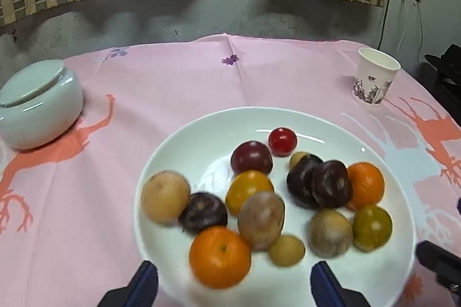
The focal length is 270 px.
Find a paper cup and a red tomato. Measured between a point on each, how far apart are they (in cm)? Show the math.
Paper cup: pixel (378, 68), depth ≈ 32.5 cm
Red tomato: pixel (283, 140), depth ≈ 27.9 cm
Offset across the image ≈ 20.5 cm
Depth offset = 32.5 − 27.9 = 4.6 cm
Straight-line distance = √(offset across the image² + depth offset²) = √(20.5² + 4.6²) = 21.0 cm
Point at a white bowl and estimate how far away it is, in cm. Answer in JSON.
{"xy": [38, 104], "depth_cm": 25.4}
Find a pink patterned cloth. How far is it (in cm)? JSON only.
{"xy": [29, 237], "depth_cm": 20.9}
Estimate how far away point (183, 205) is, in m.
0.206
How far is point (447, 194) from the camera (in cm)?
27.6
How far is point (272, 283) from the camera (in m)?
0.205
